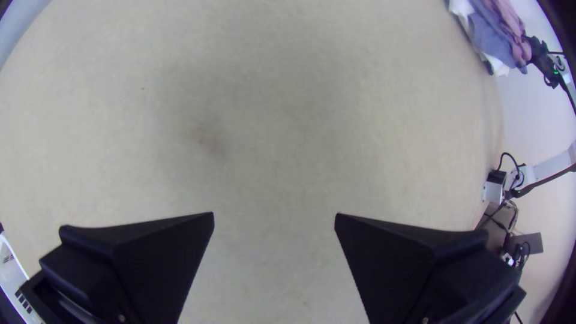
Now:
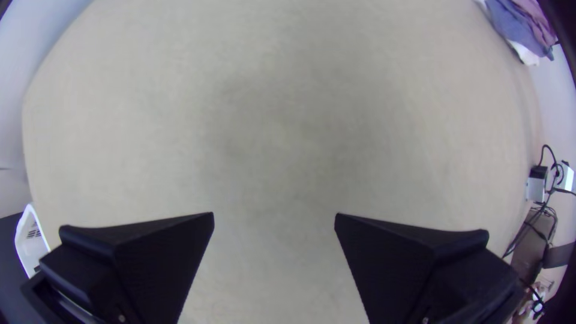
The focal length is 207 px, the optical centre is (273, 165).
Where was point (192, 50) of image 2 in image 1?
[157, 79]
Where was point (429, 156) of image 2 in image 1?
[390, 180]
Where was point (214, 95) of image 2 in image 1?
[183, 134]
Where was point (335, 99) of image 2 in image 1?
[306, 137]
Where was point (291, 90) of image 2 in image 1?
[263, 128]
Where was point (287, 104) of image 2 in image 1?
[259, 144]
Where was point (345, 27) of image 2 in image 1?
[321, 55]
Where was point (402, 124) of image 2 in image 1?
[368, 155]
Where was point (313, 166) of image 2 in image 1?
[284, 202]
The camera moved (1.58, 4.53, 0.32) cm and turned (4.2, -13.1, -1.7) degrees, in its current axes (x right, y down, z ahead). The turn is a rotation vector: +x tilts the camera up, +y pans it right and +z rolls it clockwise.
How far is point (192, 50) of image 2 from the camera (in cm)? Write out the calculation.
Match in image 1: (157, 79)
Lens distortion: too large to triangulate
Depth by eye ≈ 16.2 cm
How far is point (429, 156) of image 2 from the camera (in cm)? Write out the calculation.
Match in image 1: (390, 180)
Lens distortion: too large to triangulate
Depth by eye ≈ 16.7 cm
